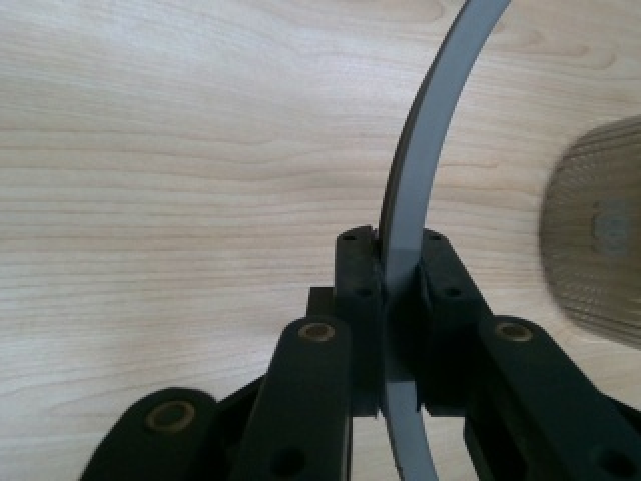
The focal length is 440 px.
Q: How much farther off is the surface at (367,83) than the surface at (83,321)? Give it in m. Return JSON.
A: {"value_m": 0.047}
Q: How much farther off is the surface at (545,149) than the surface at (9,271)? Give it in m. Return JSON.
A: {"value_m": 0.114}
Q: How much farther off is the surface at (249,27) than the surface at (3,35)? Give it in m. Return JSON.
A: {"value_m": 0.037}
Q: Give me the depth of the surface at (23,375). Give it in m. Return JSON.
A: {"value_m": 0.198}
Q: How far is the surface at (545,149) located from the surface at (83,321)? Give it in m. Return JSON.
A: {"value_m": 0.311}
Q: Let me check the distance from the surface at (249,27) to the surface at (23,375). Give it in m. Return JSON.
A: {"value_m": 0.197}
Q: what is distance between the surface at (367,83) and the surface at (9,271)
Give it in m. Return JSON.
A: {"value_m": 0.202}
